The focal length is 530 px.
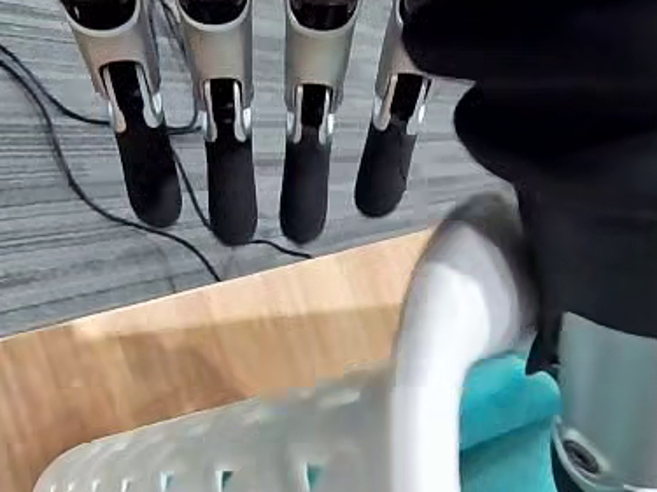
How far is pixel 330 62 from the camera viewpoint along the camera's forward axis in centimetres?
13.1

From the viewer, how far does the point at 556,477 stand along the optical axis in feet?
0.27

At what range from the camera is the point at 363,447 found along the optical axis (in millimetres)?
55

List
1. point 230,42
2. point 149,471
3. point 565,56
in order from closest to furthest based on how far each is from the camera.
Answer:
point 565,56 → point 149,471 → point 230,42

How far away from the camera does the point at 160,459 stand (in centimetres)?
8.7

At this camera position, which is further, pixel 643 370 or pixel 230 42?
pixel 230 42

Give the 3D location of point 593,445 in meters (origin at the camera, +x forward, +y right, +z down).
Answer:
(0.068, 0.033, 0.025)

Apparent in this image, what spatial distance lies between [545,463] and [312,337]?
0.360ft

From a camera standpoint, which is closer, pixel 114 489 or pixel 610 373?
pixel 610 373

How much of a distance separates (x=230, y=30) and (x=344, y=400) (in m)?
0.10

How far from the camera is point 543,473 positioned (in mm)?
161

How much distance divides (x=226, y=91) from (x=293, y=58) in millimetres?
20

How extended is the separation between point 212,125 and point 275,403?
0.09 m

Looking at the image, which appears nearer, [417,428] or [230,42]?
[417,428]

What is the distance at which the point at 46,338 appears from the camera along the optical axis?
173mm

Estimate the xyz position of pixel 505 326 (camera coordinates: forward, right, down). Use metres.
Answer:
(0.063, 0.021, 0.009)

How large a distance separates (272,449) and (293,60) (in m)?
0.10

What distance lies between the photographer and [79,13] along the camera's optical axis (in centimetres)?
10.4

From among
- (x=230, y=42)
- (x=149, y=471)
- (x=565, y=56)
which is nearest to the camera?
(x=565, y=56)

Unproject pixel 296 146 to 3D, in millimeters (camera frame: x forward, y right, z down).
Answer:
(151, -9, -29)

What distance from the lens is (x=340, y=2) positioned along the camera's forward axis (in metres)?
0.11

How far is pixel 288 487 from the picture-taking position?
63mm

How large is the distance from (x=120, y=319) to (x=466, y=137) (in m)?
0.16
